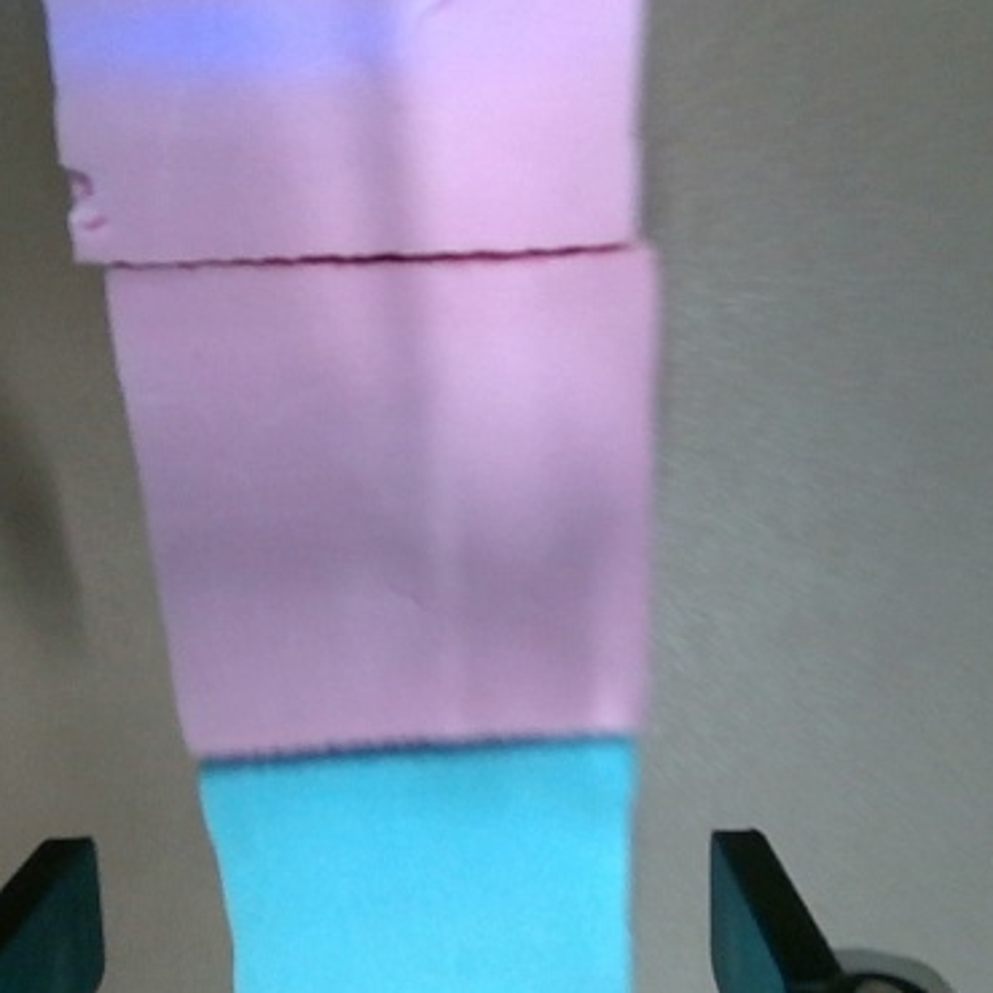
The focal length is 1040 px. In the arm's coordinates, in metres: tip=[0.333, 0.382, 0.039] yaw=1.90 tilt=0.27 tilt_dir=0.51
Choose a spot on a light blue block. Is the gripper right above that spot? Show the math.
Light blue block: pixel (430, 908)
Going straight down, the gripper lands at: (407, 846)
Gap right in the image ≈ 0.004 m
Gap up in the image ≈ 0.007 m (measured parallel to the ground, though from here the point appears below the landing spot)
Image right, in the arm's axes = (cos(yaw), sin(yaw)) = (cos(1.90), sin(1.90)) = (-0.323, 0.946)
Image up, in the arm's axes = (-sin(yaw), cos(yaw)) = (-0.946, -0.323)
Move = gap right * image right + gap up * image up = 0.004 * (-0.323, 0.946) + 0.007 * (-0.946, -0.323) = (-0.008, 0.002) m
Target = tip + move = (0.333, 0.382) + (-0.008, 0.002) = (0.325, 0.384) m
Length of the move = sqrt((-0.008)^2 + 0.002^2) = 0.008 m
Lined up (within 0.02 m)? 0.008 < 0.02, so yes
